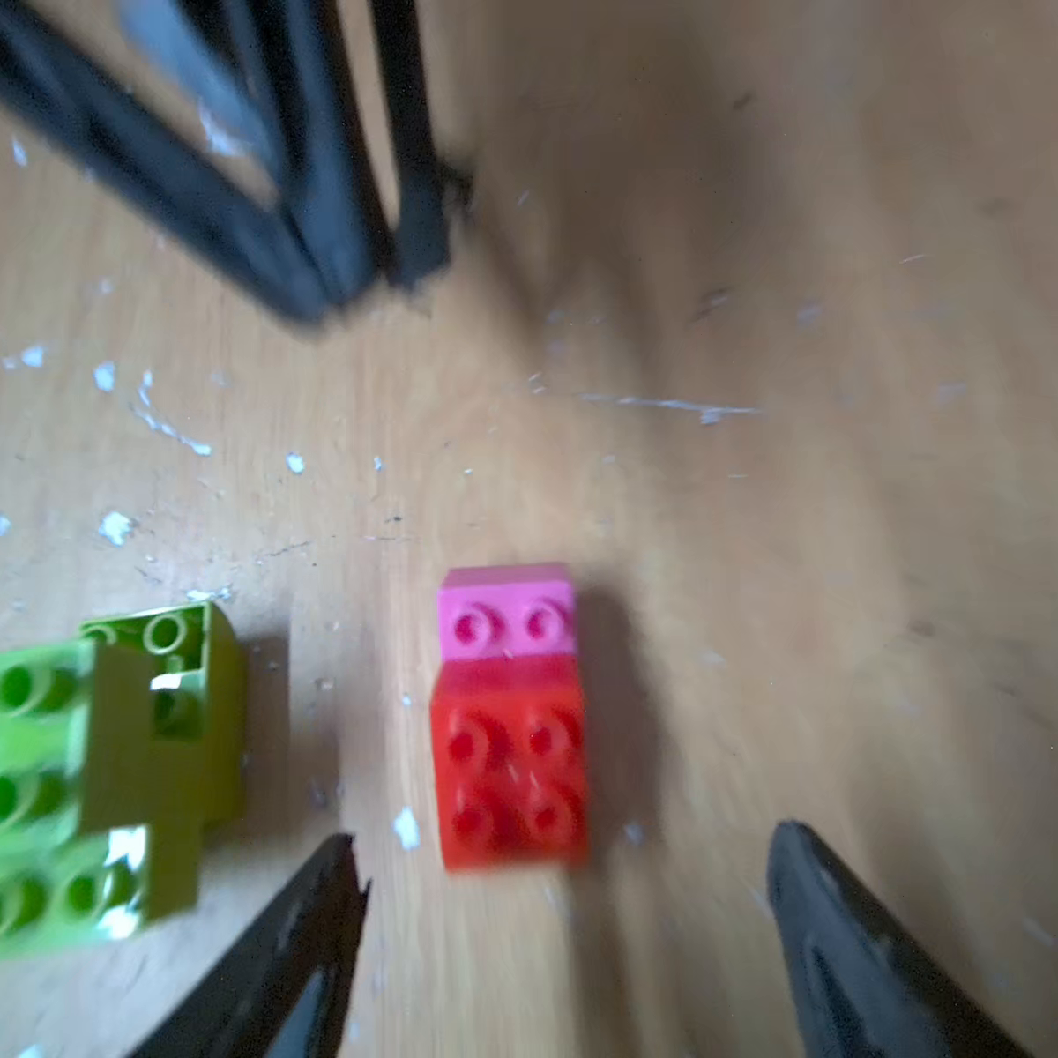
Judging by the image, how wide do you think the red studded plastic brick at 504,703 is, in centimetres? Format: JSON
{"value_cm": 3.1}

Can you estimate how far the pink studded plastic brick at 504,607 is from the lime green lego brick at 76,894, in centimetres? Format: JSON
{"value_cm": 9.3}

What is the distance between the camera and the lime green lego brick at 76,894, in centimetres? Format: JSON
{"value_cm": 10.5}

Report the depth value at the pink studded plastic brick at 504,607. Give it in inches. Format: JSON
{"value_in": 5.6}

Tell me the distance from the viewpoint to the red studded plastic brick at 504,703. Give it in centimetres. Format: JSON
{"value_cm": 12.7}

